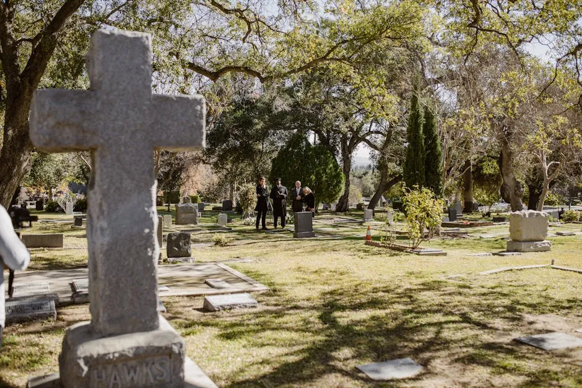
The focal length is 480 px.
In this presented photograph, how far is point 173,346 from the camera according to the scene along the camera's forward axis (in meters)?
3.18

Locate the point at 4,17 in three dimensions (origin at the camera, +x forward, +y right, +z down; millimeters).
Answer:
(8703, -5220, -3209)

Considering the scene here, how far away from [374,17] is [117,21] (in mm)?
5947

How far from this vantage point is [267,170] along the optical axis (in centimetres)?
3412

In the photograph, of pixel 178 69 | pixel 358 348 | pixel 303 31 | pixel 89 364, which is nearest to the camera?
pixel 89 364

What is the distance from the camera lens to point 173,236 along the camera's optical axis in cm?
1015

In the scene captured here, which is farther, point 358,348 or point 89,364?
point 358,348

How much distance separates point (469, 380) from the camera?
4059 millimetres

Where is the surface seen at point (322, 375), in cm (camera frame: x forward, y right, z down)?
(408, 27, 155)

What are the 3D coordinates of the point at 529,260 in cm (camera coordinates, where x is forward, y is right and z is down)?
(1116, 557, 155)

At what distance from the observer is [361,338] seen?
16.6 feet

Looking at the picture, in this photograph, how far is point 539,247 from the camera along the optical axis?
42.7 ft

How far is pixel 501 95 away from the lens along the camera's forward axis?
57.0 feet

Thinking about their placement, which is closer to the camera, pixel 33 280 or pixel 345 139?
pixel 33 280

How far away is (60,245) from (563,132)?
20.3m

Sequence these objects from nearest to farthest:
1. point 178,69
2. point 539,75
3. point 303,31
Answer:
point 178,69 → point 303,31 → point 539,75

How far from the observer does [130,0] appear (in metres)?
10.2

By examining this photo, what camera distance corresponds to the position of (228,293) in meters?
6.87

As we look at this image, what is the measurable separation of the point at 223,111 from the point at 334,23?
18465 mm

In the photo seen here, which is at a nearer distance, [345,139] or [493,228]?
[493,228]

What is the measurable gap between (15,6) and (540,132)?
1588cm

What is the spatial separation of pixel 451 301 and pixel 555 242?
10663 millimetres

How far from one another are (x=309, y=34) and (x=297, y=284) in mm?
7113
